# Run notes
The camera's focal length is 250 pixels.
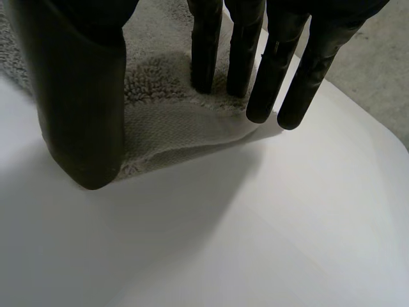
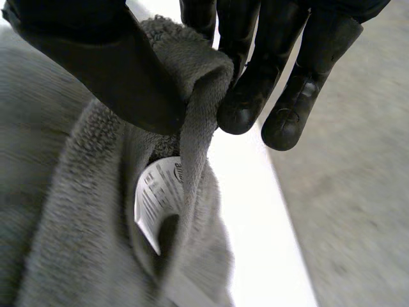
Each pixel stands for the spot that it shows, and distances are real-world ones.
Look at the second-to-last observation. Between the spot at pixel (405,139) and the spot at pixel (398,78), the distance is 144 mm.
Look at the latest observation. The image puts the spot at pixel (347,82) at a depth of 597 mm.
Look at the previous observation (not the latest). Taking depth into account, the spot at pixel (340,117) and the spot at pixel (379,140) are 107 mm apart.
